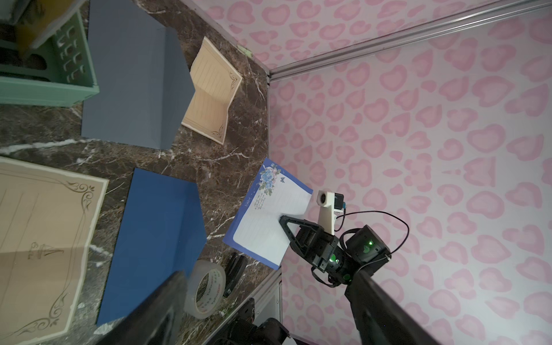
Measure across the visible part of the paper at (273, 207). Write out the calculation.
Actual span ≈ 16.2 cm
Edge pixels: (249, 255), (291, 175)
Apparent span = sqrt((291 - 249)^2 + (255 - 175)^2) = 90 px
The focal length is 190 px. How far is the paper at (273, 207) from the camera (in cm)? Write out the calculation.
Depth = focal length * actual span / apparent span = 190 * 16.2 / 90 = 34.2 cm
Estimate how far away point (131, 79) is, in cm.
31.4
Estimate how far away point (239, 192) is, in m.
0.565
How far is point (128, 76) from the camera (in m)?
0.311
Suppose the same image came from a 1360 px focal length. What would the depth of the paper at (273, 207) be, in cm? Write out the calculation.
Depth = focal length * actual span / apparent span = 1360 * 16.2 / 90 = 244.8 cm
